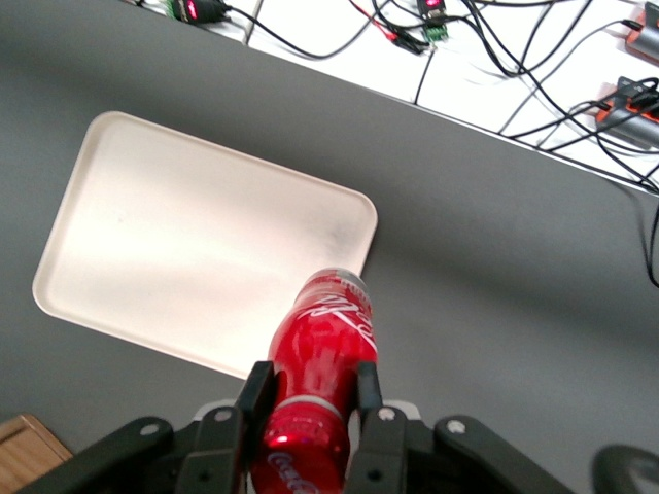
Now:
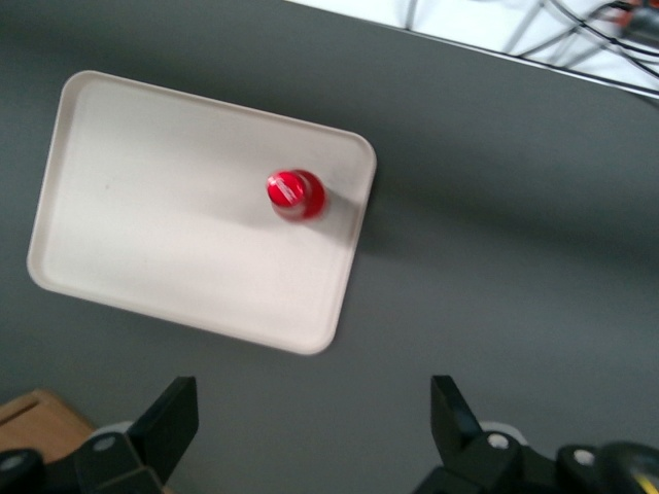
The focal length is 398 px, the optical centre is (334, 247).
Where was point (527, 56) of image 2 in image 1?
[518, 137]
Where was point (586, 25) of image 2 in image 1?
[572, 117]
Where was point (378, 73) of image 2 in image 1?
[385, 140]
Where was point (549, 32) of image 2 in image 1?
[539, 119]
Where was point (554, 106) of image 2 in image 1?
[539, 184]
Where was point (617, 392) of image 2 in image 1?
[583, 452]
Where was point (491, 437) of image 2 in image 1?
on the gripper
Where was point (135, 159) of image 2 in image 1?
[151, 196]
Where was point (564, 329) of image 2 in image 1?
[538, 389]
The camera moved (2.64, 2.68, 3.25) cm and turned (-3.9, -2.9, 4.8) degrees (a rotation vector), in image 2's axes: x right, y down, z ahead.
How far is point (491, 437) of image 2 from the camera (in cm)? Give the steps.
Match in image 1: it moves with the camera, so can't triangulate
Estimated depth ≈ 9.6 cm
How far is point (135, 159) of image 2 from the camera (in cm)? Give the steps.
Match in image 1: (151, 196)
Lens distortion: small
Corrected for the turn = (151, 196) rotated by (3.9, 2.9, -4.8) degrees = (169, 184)
Disparity in x = 169 − 135 = 34 px
Pixels from centre = 169 − 334 = -165 px
Depth = (focal length × move right − pixels from centre × move ahead) ÷ disparity = (398 × 2.64 − (-165) × 3.25) ÷ 34 = (1050.72 − (-536.25)) ÷ 34 = 1586.97 ÷ 34 = 46.7 cm
